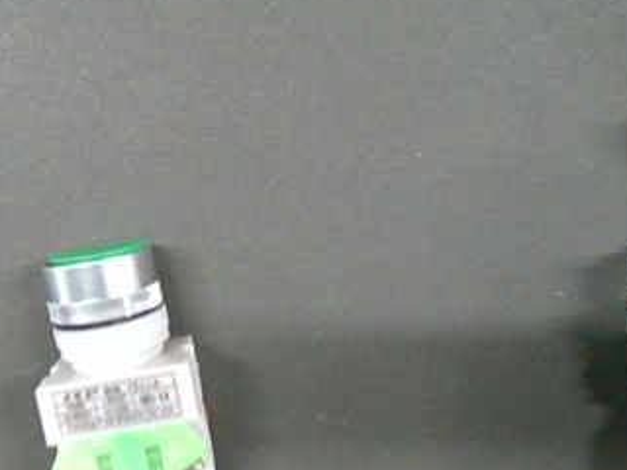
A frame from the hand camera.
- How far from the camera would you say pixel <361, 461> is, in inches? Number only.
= 8.1
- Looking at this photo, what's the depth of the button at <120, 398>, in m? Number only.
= 0.169
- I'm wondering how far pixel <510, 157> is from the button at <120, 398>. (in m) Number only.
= 0.116
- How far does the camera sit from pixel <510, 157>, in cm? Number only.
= 20.4
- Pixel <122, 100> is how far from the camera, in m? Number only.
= 0.189
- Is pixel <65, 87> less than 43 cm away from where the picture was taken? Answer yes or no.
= Yes
